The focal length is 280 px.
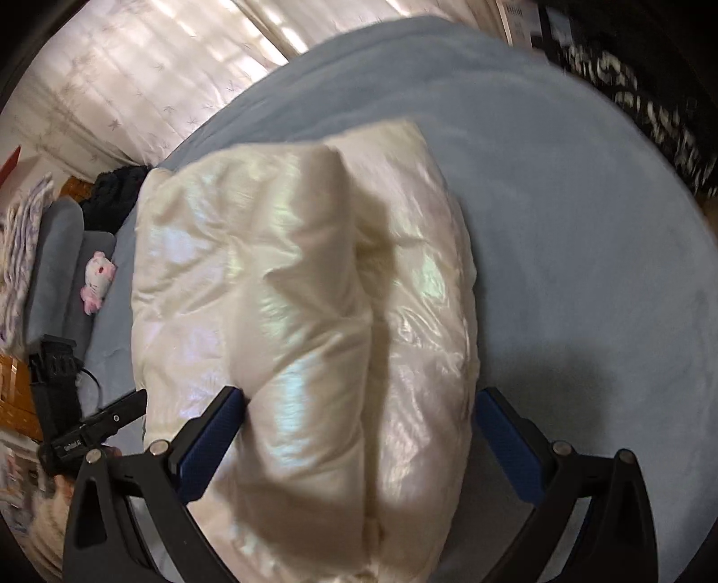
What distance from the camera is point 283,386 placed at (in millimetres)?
93

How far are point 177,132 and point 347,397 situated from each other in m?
1.539

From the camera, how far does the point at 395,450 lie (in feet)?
0.314

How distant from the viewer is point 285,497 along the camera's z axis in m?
0.083

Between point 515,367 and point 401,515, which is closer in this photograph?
point 401,515

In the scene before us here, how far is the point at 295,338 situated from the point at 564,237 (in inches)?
7.06

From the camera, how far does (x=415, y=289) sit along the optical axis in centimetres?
11.8

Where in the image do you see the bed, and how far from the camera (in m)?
(583,224), 0.140 m

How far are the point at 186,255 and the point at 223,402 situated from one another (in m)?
0.100

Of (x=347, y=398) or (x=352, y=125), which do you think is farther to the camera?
(x=352, y=125)

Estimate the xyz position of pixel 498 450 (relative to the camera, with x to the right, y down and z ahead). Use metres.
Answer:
(0.051, 0.052, 0.083)

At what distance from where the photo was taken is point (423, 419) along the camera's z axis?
0.319 feet

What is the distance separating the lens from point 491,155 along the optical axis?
0.195 meters

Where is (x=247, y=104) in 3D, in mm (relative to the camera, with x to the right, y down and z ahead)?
(-348, -626, 618)

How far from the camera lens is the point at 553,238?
149 millimetres

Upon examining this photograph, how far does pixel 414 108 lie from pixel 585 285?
0.280 m

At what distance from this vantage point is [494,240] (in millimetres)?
170

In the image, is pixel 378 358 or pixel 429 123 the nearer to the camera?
pixel 378 358
